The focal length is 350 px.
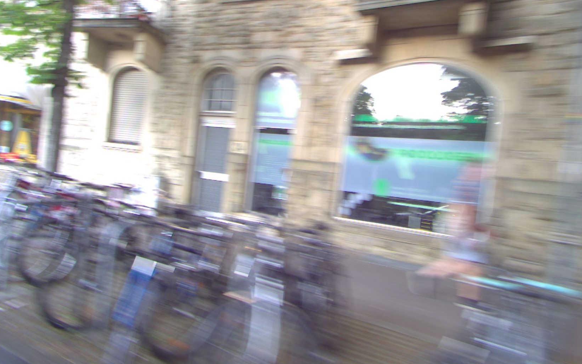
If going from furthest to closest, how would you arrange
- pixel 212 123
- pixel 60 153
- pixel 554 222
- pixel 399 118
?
pixel 212 123 → pixel 399 118 → pixel 60 153 → pixel 554 222

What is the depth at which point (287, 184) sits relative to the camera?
25.9 feet

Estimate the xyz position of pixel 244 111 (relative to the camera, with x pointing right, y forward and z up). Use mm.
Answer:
(-1078, 8288, 1593)

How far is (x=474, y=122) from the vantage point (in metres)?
6.09

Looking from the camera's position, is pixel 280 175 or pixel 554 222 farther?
pixel 280 175

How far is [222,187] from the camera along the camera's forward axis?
882 centimetres

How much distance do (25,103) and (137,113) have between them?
10.2 feet

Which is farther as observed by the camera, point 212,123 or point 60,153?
point 212,123

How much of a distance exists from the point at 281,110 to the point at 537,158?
5.13 m

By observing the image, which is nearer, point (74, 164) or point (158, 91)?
point (158, 91)

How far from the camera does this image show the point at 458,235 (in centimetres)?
413

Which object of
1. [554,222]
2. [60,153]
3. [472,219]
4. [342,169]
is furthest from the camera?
[342,169]

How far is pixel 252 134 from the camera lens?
8354mm

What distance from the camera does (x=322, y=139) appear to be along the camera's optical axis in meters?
7.51

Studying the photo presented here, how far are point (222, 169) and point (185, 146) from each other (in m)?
1.12

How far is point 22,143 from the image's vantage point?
11073 millimetres

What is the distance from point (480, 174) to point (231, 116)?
600 centimetres

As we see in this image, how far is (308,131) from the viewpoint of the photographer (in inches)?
300

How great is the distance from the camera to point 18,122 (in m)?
12.7

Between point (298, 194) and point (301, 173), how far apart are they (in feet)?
1.47

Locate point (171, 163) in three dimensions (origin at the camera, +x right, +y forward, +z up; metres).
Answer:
(-3.02, 9.05, 0.44)

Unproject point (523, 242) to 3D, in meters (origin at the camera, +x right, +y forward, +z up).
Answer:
(3.80, 5.48, -0.95)

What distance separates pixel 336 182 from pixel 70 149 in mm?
7691
